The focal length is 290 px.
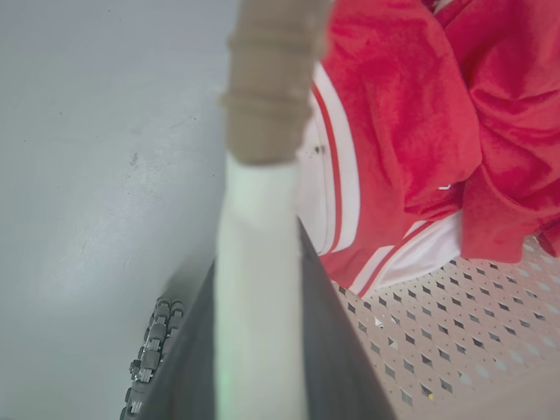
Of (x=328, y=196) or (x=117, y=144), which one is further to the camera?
(x=117, y=144)

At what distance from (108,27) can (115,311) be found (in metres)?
0.424

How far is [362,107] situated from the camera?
0.584 feet

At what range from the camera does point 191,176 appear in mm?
437

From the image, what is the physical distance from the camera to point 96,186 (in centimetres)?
40.1

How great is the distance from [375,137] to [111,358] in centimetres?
54.5

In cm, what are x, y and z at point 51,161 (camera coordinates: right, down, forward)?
(-31.7, -6.8, 37.8)

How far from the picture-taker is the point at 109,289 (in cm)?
44.4

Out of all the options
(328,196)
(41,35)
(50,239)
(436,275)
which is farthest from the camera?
(50,239)

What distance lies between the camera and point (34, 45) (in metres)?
0.347

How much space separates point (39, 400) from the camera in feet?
1.509

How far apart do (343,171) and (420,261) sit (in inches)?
4.65

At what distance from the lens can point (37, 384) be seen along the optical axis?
0.452 metres

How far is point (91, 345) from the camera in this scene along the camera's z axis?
1.511 ft

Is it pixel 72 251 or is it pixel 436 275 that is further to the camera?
pixel 72 251

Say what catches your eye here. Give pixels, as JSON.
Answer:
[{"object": "white handle", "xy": [254, 291]}]

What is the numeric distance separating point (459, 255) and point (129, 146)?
0.421 metres

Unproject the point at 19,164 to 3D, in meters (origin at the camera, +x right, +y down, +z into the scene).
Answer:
(-0.358, -0.063, 0.370)
